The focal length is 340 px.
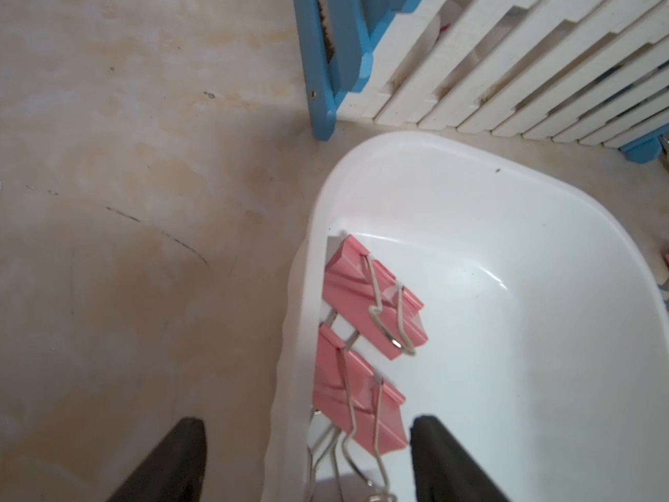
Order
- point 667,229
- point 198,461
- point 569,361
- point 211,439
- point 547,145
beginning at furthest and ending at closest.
point 667,229 > point 547,145 > point 569,361 > point 211,439 > point 198,461

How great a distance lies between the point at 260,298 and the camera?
156 mm

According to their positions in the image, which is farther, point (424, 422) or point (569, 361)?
point (569, 361)

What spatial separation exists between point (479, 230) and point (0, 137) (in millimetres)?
228

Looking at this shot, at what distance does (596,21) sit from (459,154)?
0.337 feet

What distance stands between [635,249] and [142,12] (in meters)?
0.26

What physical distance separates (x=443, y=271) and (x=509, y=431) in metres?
0.08

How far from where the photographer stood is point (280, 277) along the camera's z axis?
0.16 m

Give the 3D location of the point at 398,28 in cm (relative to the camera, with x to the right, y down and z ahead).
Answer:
(2.6, -8.9, 14.8)

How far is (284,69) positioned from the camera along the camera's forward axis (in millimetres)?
196

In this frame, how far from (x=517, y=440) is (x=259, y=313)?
14.8 cm

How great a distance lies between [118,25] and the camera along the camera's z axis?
0.16m

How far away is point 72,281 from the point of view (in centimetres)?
12.7

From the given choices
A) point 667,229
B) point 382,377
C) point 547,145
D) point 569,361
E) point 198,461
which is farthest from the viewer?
point 667,229

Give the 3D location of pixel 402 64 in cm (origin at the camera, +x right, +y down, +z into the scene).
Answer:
(3.5, -9.0, 18.1)

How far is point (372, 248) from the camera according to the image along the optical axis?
18.4 centimetres

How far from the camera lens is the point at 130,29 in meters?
0.16

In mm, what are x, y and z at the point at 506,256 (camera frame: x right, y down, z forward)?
(96, 3, 207)

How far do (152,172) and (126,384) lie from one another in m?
0.09

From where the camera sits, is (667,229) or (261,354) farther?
(667,229)

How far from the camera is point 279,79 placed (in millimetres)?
193

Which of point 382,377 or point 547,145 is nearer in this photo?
point 382,377

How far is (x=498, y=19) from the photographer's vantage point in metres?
0.16
